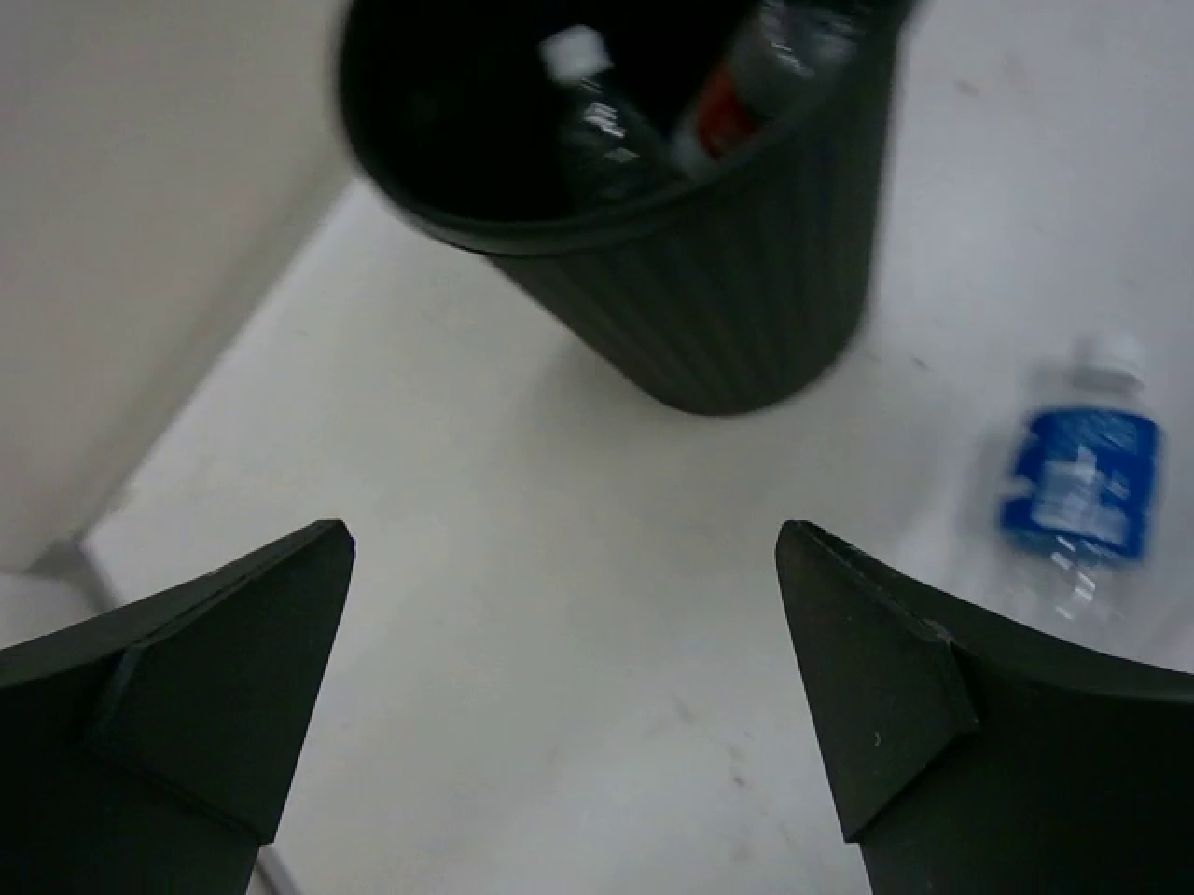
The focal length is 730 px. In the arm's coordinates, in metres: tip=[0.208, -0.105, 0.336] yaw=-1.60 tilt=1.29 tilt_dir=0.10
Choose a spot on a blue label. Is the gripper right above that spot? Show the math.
Blue label: at (1084, 470)
Where the gripper would land: (813, 667)
Error right in the image ~ 0.145 m
Error up in the image ~ 0.078 m
Image right, in the arm's axes = (cos(yaw), sin(yaw)) = (cos(-1.60), sin(-1.60)) = (-0.029, -1.000)
Image up, in the arm's axes = (-sin(yaw), cos(yaw)) = (1.000, -0.029)
Move = error right * image right + error up * image up = 0.145 * (-0.029, -1.000) + 0.078 * (1.000, -0.029) = (0.074, -0.147) m
Goal = tip + move = (0.208, -0.105) + (0.074, -0.147) = (0.282, -0.252) m
Distance to move = sqrt(0.074**2 + (-0.147)**2) = 0.165 m
Lined up (within 0.02 m)? 0.165 >= 0.02, so no
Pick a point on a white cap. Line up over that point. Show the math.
White cap: at (573, 55)
Where the gripper would land: (813, 667)
Error right in the image ~ -0.062 m
Error up in the image ~ 0.301 m
Image right, in the arm's axes = (cos(yaw), sin(yaw)) = (cos(-1.60), sin(-1.60)) = (-0.029, -1.000)
Image up, in the arm's axes = (-sin(yaw), cos(yaw)) = (1.000, -0.029)
Move = error right * image right + error up * image up = -0.062 * (-0.029, -1.000) + 0.301 * (1.000, -0.029) = (0.303, 0.053) m
Goal = tip + move = (0.208, -0.105) + (0.303, 0.053) = (0.511, -0.052) m
Distance to move = sqrt(0.303**2 + 0.053**2) = 0.308 m
Already lined up (within 0.02 m)? 0.308 >= 0.02, so no
